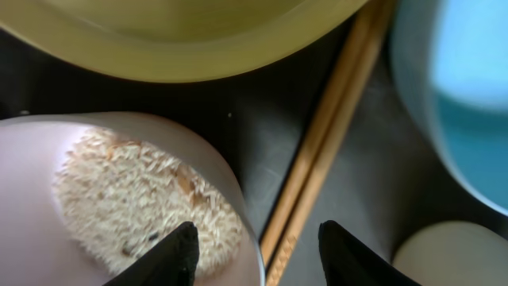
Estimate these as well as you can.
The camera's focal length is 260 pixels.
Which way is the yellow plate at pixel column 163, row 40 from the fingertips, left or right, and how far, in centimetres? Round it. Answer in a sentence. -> In the left-right direction, the yellow plate is displaced from the claw by 4 cm left.
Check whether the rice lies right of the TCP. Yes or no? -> No
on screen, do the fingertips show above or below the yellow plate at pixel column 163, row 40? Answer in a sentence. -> In the camera image, the fingertips are below the yellow plate at pixel column 163, row 40.
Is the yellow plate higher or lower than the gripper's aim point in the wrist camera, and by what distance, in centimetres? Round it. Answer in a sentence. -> In the tool frame, the up-or-down offset from the tool line to the yellow plate is 6 cm up.
